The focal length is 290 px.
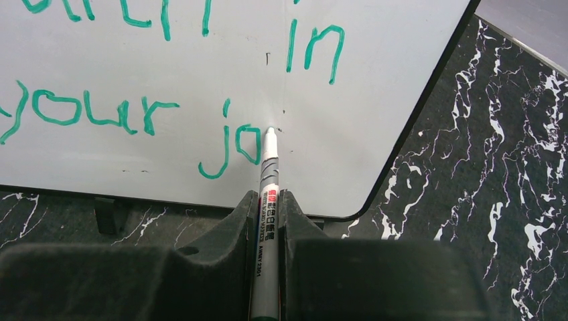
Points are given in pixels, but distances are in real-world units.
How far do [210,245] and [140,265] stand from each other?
49 millimetres

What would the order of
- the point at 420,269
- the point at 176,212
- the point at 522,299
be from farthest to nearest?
the point at 522,299 → the point at 176,212 → the point at 420,269

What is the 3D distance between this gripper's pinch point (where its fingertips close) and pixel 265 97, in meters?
0.068

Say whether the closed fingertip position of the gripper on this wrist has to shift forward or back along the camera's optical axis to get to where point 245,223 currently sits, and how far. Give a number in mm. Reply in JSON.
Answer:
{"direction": "back", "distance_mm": 49}

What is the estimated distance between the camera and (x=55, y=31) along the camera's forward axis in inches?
5.86

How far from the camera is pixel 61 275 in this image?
0.101 feet

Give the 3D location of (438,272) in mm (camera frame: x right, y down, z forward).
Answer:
(16, 12, 31)

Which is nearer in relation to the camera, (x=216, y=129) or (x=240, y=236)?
(x=240, y=236)

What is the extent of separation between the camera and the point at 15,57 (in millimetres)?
154

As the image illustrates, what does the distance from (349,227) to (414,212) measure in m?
0.076

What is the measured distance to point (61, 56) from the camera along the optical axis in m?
0.156

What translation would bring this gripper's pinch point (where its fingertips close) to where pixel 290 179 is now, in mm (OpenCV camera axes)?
(12, -5, 74)

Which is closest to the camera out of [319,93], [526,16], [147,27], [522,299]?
[147,27]

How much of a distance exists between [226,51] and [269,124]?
5.4cm

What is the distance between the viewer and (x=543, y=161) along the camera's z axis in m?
0.373

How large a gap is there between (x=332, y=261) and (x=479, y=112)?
1.415 ft

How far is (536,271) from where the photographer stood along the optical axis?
0.314 metres

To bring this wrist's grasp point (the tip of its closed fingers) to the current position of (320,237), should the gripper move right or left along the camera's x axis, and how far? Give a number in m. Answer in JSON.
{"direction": "right", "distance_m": 0.018}

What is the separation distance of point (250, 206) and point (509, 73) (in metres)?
0.474

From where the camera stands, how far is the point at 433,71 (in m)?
0.182

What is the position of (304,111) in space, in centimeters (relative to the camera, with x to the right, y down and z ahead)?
(1.3, -3.4, 19.1)

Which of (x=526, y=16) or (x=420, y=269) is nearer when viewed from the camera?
(x=420, y=269)

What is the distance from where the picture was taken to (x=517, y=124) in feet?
1.262

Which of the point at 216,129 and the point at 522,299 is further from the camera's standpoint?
the point at 522,299

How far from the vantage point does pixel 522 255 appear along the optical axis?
1.037 feet

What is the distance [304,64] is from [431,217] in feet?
0.744

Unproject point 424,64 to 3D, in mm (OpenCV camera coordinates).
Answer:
(87, -61, 178)
